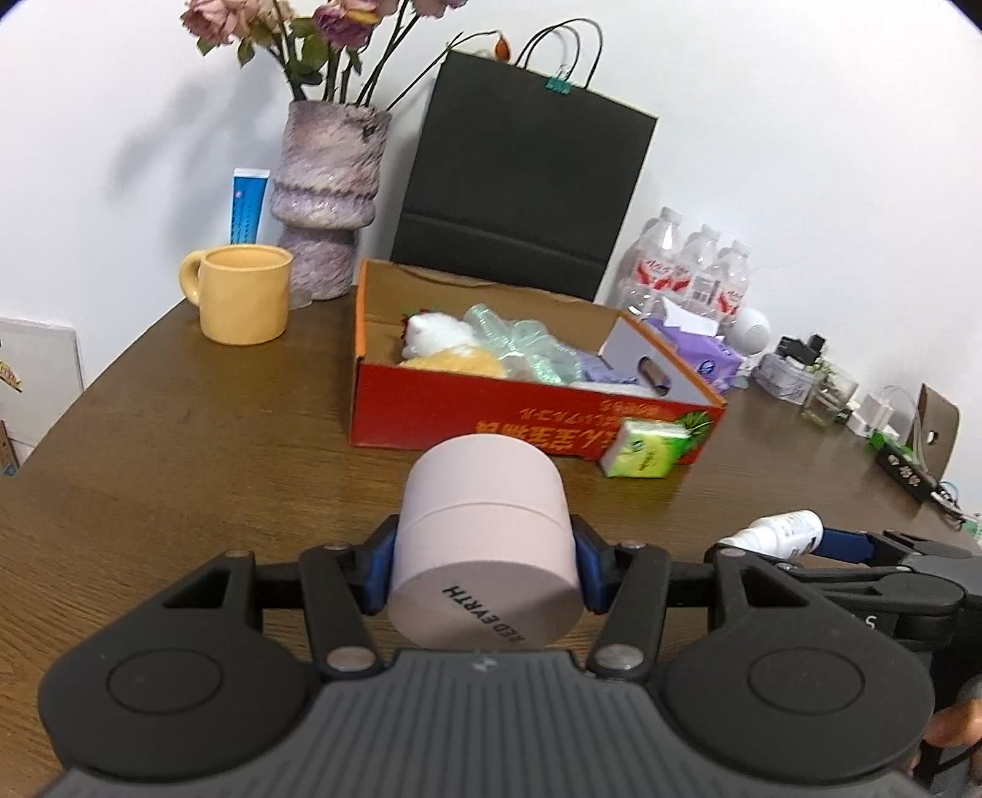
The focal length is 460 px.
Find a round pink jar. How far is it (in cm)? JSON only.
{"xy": [483, 553], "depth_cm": 10.1}
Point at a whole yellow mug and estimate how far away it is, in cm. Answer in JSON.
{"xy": [243, 302], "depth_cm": 36.7}
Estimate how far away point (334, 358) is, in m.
0.41
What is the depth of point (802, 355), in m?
0.72
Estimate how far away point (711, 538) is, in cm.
33.1
